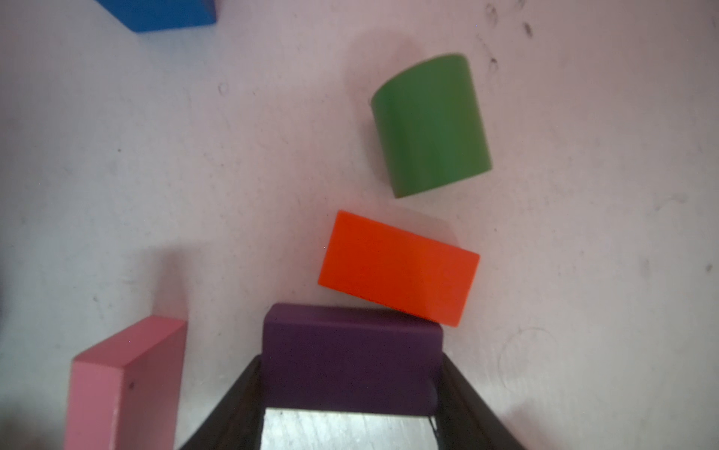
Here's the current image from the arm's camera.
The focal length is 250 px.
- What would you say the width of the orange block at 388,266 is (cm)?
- 2.5 cm
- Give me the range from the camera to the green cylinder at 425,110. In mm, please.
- 68 mm
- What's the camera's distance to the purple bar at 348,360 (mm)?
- 82 mm
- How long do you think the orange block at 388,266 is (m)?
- 0.051 m
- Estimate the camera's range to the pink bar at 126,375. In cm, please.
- 7.2 cm
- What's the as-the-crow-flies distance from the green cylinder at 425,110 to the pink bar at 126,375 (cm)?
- 10.9 cm
